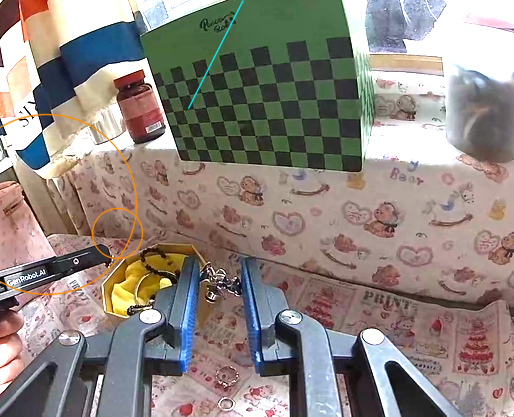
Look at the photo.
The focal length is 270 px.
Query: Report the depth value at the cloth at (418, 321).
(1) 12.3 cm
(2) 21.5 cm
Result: (2)
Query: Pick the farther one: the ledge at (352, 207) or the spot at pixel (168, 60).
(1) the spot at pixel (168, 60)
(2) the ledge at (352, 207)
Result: (2)
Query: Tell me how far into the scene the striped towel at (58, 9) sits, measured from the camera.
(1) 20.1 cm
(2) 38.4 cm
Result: (1)
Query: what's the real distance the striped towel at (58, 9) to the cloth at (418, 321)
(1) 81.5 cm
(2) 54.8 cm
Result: (2)
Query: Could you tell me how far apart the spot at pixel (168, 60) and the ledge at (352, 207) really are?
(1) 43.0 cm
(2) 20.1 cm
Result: (2)
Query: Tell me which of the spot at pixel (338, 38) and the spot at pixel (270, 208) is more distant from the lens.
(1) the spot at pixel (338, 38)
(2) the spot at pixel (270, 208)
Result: (2)
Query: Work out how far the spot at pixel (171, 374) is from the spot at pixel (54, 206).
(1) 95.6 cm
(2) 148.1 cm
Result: (2)
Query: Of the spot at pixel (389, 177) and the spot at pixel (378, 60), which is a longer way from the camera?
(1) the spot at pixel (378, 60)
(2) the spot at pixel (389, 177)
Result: (1)
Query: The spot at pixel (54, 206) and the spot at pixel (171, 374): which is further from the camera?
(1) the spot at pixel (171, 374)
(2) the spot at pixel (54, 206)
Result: (2)
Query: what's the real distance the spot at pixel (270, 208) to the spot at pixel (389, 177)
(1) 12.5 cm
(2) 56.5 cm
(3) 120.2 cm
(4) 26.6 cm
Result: (1)
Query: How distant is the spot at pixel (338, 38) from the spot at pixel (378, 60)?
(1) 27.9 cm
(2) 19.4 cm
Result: (2)
